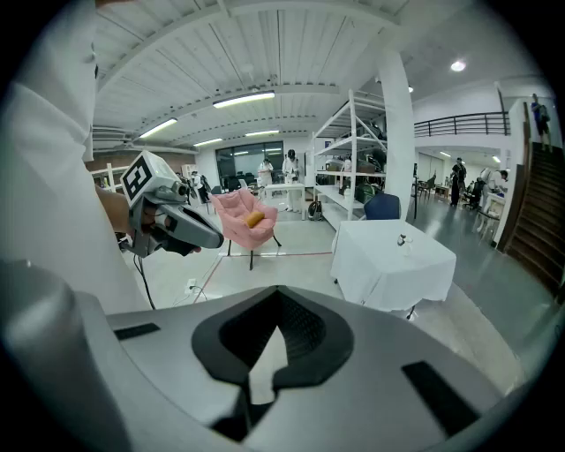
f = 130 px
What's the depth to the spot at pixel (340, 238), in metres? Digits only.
1.028

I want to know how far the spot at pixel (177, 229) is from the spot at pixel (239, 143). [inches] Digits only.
240.5

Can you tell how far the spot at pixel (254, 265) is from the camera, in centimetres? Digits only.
163.8

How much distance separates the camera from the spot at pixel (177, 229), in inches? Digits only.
6.2

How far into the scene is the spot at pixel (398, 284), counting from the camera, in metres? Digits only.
0.473

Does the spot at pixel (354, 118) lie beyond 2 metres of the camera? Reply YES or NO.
NO

